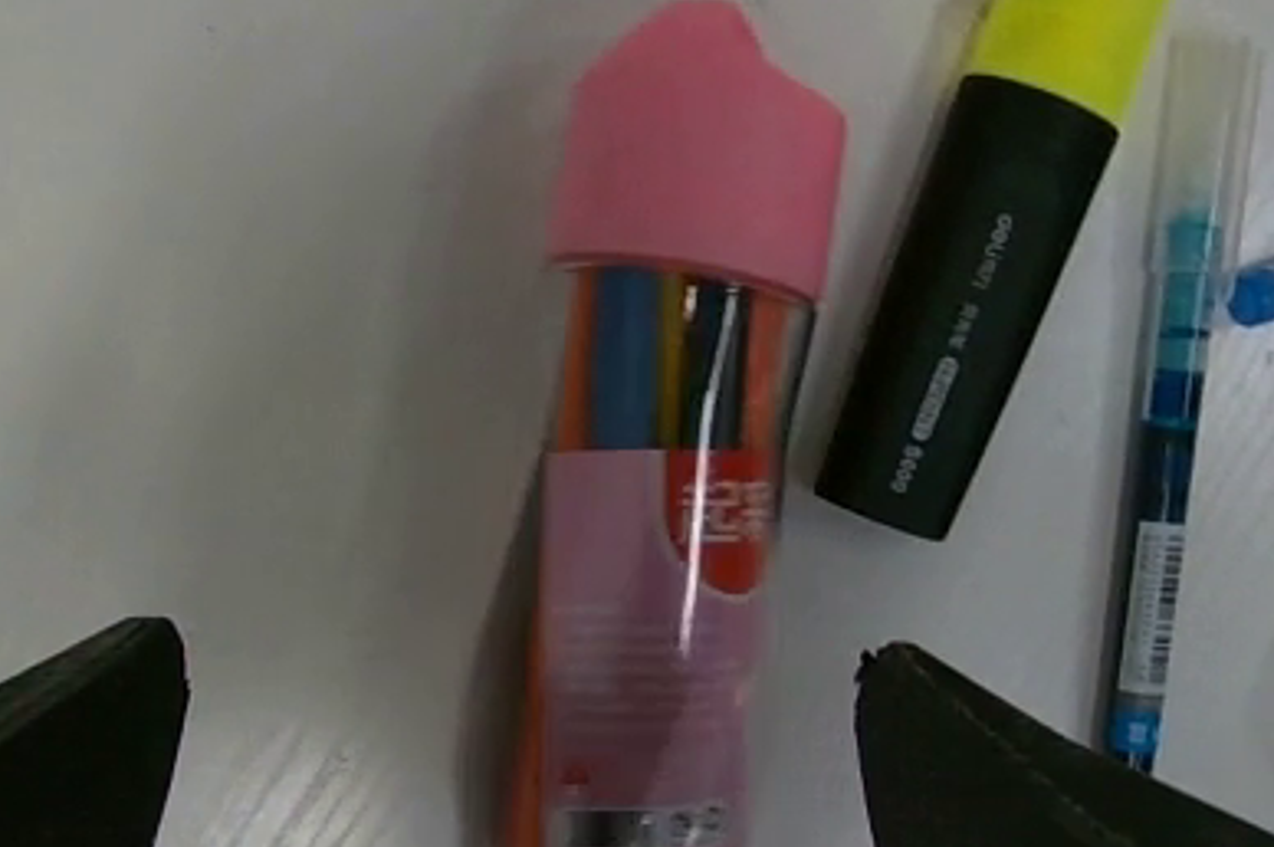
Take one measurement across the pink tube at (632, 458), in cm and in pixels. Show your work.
Actual span ≈ 3.3 cm
Edge pixels: (547, 446), (778, 480)
Span in pixels = √((778 - 547)² + (480 - 446)²) = 233 px
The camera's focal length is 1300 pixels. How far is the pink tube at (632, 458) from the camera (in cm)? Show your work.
Distance from the camera = focal length · actual span / span in pixels = 1300 · 3.3 / 233 = 18.4 cm
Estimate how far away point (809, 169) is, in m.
0.18
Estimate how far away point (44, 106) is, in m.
0.20
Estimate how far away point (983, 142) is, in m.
0.20
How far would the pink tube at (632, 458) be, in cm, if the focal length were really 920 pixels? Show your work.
Distance from the camera = focal length · actual span / span in pixels = 920 · 3.3 / 233 = 13.0 cm
